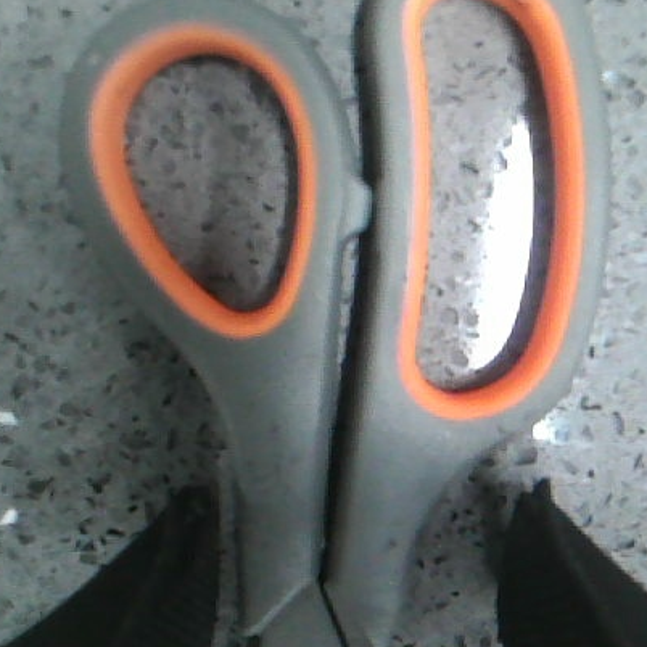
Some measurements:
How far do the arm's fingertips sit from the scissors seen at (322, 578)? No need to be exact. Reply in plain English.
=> Distance from the claw tips to the scissors seen at (322, 578) is estimated at 1 cm.
